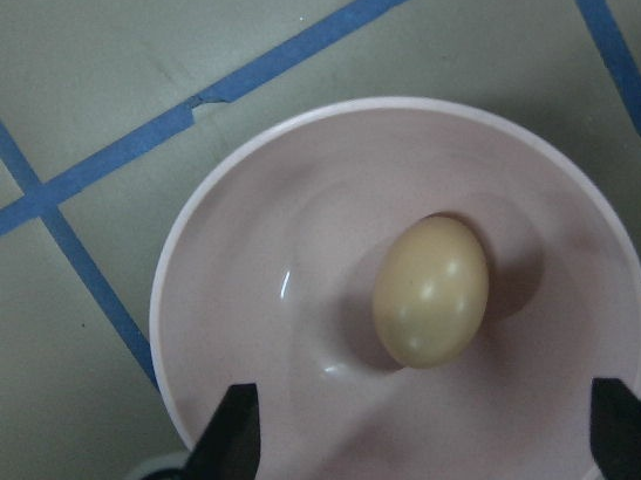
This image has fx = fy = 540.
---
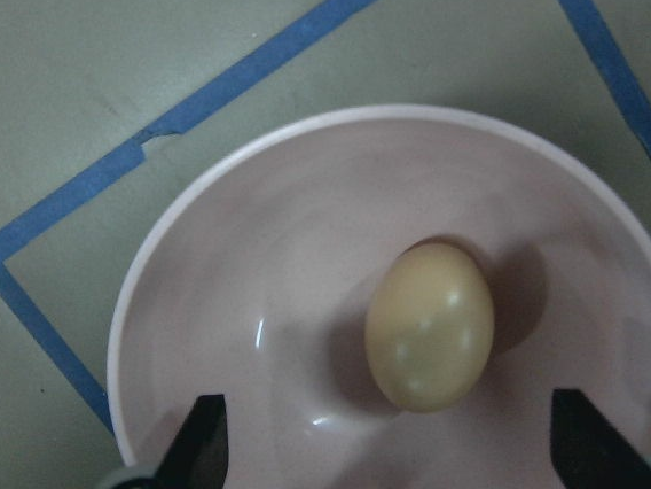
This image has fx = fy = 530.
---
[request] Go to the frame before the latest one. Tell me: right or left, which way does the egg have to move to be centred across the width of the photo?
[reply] left
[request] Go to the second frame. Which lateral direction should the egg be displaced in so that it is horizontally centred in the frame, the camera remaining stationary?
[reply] left
